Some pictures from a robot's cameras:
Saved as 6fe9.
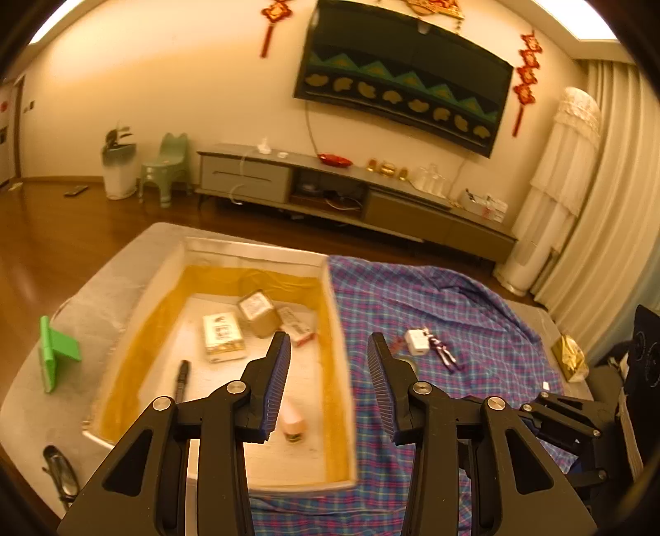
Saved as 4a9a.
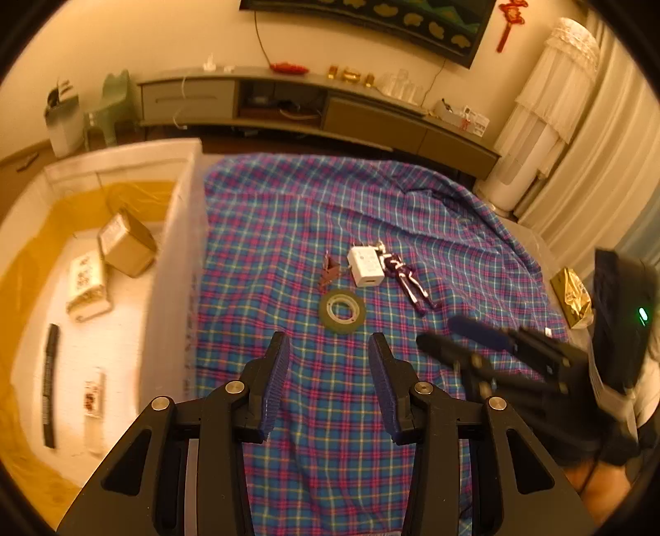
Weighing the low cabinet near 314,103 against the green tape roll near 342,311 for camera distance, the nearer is the green tape roll.
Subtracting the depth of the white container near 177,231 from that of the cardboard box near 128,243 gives 4.8 cm.
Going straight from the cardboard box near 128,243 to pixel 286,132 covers 148.4 cm.
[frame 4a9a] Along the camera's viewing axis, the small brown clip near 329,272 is 25.3 cm out.
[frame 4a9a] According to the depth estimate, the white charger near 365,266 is 27.7 cm from the camera.
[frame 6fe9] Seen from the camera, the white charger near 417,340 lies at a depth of 40.8 cm.
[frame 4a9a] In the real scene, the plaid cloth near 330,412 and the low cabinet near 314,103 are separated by 164.2 cm, point to point.
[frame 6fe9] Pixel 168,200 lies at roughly 155.8 cm from the camera.
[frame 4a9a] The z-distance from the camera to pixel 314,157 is 36.7 cm.
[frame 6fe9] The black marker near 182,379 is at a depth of 26.8 cm.
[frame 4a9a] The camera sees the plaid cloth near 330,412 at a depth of 19.4 cm.
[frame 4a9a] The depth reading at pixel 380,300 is 27.8 cm.
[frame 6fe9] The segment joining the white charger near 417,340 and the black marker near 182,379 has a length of 37.0 cm.
